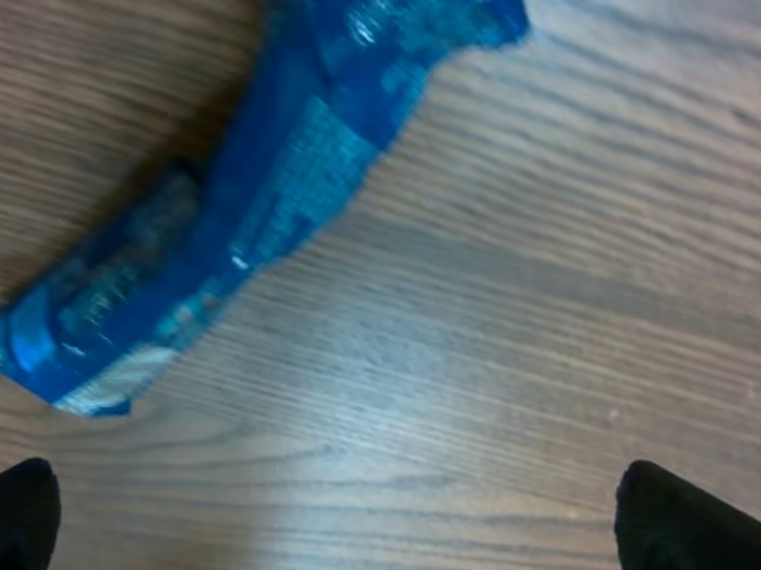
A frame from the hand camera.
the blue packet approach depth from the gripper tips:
49 millimetres
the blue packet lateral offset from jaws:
48 millimetres to the left
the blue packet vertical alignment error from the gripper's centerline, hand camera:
15 millimetres up
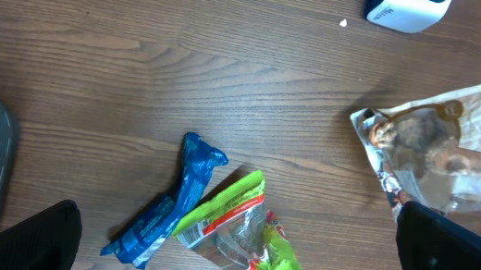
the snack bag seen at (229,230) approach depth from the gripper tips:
179 millimetres
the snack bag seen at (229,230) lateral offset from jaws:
6 millimetres to the left
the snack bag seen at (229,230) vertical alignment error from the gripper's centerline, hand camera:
202 millimetres down
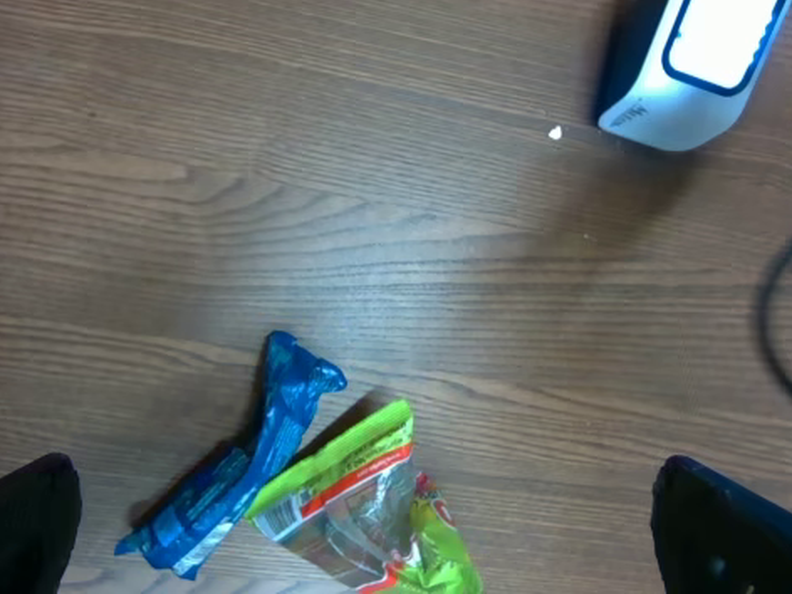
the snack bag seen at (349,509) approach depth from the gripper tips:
179 millimetres
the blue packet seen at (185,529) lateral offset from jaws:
110 millimetres to the left
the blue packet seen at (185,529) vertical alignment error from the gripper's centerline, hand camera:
211 millimetres down
